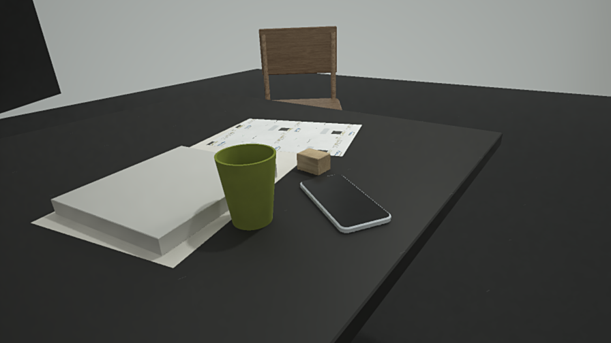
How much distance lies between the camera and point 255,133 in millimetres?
842

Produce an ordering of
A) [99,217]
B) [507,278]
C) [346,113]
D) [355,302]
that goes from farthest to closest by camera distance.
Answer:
[507,278] > [346,113] > [99,217] > [355,302]

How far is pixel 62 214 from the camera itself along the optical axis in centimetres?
51.0

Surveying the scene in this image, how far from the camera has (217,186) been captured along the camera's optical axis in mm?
529

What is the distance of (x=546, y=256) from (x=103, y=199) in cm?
158.1

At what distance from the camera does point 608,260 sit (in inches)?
55.44

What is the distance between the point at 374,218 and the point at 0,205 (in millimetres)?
558

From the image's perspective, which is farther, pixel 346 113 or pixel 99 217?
pixel 346 113

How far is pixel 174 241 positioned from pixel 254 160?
5.60 inches

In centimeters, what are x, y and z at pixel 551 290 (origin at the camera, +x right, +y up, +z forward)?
(85.9, -41.8, 127.3)

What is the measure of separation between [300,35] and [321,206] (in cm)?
166.7

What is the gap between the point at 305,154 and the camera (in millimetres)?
618

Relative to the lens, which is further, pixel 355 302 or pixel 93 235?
pixel 93 235

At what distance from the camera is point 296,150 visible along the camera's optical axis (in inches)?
28.67

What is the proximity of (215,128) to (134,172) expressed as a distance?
325 mm

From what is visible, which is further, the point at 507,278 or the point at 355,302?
the point at 507,278

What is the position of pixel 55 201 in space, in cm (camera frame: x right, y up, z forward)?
(-34.7, -4.2, 50.6)

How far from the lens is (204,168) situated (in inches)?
23.40

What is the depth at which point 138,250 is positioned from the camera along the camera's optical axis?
434 millimetres

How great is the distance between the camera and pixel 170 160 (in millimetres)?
634

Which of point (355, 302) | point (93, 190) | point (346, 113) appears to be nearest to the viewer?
point (355, 302)

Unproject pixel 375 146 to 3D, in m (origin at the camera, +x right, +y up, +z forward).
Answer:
(0.140, 0.050, 0.731)

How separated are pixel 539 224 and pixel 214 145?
1.569 metres
